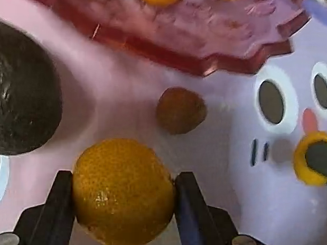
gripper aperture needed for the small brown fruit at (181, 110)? 3.2 centimetres
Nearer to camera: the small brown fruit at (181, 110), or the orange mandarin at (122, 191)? the orange mandarin
